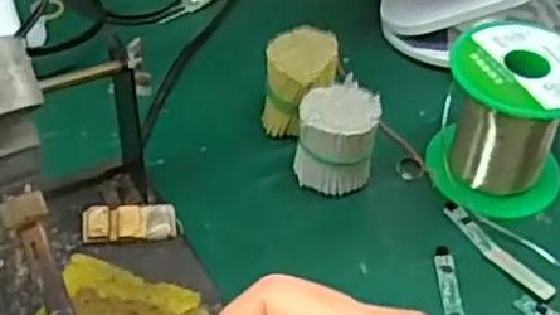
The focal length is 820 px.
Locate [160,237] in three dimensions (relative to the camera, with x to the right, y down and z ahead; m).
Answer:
(-0.054, 0.036, 0.373)

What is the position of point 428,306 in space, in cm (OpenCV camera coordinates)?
(6.6, 6.7, 36.8)

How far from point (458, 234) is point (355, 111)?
7.8 cm

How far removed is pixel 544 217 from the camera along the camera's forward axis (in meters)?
0.408

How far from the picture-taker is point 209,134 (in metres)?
0.442

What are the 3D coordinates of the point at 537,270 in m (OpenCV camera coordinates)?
(0.119, 0.052, 0.382)

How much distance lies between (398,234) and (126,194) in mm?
132

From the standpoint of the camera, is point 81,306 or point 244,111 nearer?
point 81,306

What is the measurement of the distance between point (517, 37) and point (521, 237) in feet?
0.317

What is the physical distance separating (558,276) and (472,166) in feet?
0.229

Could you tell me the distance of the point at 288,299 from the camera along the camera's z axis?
9.11 inches

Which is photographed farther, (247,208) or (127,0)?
(127,0)

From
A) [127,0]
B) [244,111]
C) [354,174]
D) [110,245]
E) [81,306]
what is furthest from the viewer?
[127,0]

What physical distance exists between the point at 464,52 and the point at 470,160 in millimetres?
59

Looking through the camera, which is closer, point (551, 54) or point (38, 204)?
point (38, 204)

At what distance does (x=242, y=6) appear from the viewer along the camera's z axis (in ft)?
1.720

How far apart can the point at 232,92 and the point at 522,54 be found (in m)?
0.160

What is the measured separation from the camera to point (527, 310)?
1.202 ft

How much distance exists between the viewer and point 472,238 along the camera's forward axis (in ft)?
1.300

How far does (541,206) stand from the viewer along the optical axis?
1.355 ft

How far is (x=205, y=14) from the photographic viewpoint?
51.8cm

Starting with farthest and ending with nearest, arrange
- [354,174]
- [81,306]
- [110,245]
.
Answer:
[354,174] > [110,245] > [81,306]

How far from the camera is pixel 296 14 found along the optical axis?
51.9 centimetres
